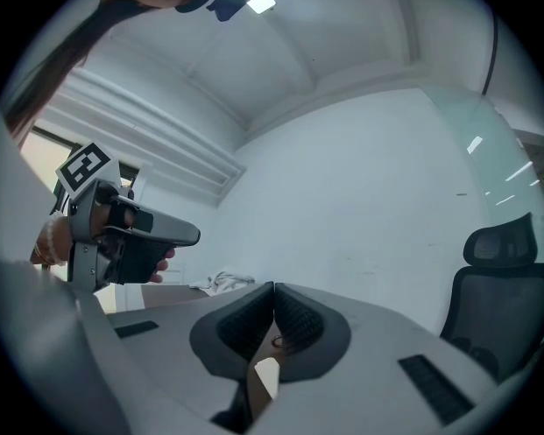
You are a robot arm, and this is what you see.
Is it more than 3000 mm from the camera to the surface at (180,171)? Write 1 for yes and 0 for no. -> 0
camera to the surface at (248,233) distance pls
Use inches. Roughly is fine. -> 54 in
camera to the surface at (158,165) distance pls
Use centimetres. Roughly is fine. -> 131 cm
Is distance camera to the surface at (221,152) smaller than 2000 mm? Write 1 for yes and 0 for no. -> 1
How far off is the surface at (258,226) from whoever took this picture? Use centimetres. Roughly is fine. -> 130 cm
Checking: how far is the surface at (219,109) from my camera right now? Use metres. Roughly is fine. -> 1.96 m
